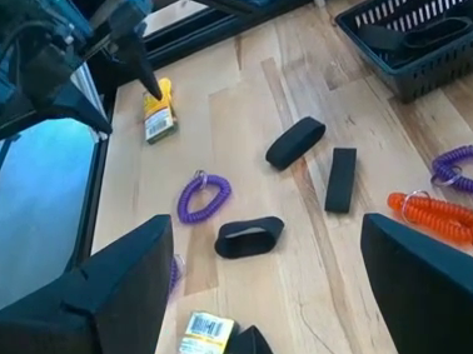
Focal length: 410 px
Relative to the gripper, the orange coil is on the right.
